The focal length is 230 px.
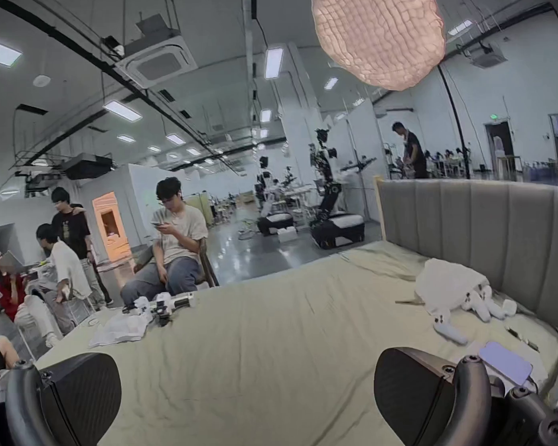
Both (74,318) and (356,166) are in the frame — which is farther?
(356,166)

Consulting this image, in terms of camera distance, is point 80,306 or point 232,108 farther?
point 232,108

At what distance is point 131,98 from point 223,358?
539.8cm

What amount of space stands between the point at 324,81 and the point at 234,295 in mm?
8007

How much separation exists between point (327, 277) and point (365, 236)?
2.174 metres

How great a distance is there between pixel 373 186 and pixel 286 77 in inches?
182.73

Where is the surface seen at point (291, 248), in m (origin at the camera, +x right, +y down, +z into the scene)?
(0.190, 0.371, 3.309)

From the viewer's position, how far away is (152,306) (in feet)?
3.061

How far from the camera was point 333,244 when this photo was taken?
283.9cm

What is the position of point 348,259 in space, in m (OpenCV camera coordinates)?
(0.374, 0.188, 1.173)

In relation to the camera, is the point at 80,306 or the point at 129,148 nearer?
the point at 80,306

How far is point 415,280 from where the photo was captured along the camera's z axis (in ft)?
2.532

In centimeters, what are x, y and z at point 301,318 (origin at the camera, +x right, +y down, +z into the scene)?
(8.4, 33.2, 74.6)

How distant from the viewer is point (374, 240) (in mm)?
2720

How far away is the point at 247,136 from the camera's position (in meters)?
7.825

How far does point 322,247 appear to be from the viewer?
2.951 metres

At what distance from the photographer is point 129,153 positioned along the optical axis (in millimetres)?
6716

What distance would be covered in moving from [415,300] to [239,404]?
2.076 feet

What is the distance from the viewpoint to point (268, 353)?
59.5cm

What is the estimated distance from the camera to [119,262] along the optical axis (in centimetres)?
553.9

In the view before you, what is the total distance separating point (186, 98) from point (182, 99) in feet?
0.459

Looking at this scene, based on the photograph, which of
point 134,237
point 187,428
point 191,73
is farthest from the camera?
point 134,237

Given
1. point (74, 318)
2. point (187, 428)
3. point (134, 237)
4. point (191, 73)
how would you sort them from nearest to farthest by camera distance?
point (187, 428), point (74, 318), point (191, 73), point (134, 237)
